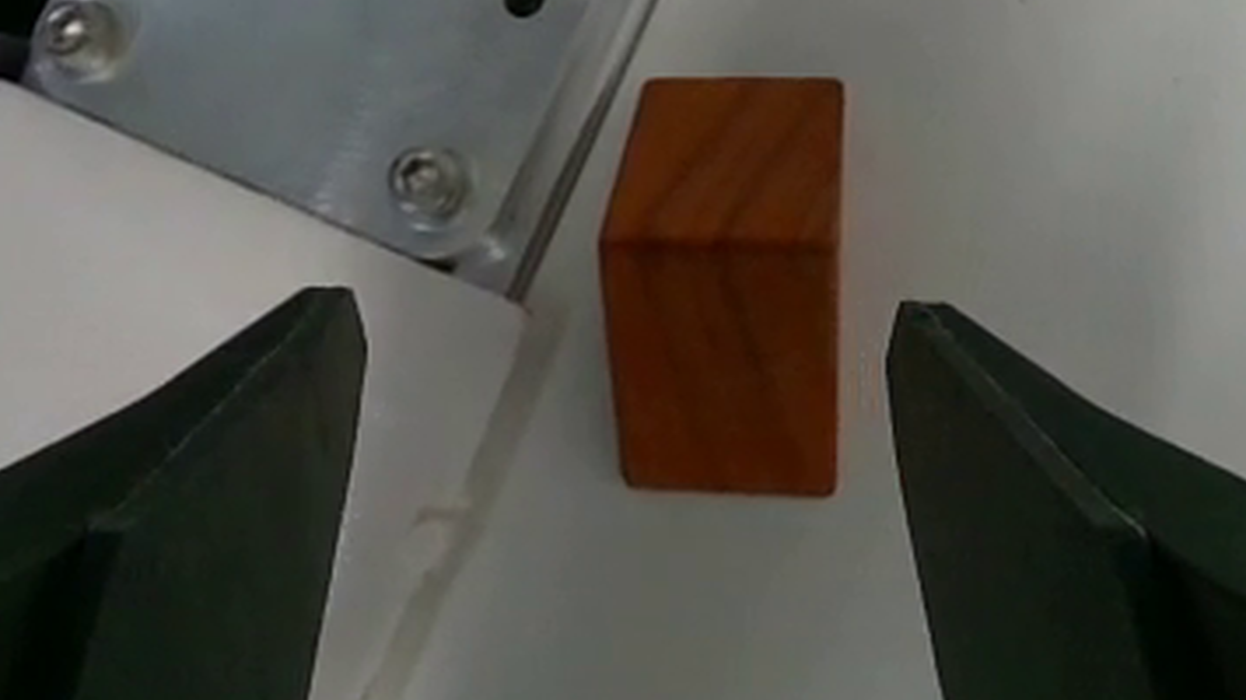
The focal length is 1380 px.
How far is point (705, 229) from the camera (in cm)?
16.8
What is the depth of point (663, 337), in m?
0.175
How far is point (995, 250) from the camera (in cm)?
19.0
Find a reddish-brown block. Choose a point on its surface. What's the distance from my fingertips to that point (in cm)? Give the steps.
Where the fingertips would meet: pixel (612, 350), depth ≈ 14.9 cm
Reddish-brown block: pixel (719, 253), depth ≈ 16.8 cm
Forward = object depth - fingertip depth = 16.8 - 14.9 = 1.9 cm
Right of the fingertips ≈ 1.3 cm
Down from the fingertips ≈ -0.9 cm
Total distance = sqrt(forward^2 + right^2 + down^2) = sqrt(1.9^2 + 1.3^2 + (-0.9)^2) = 2.5 cm
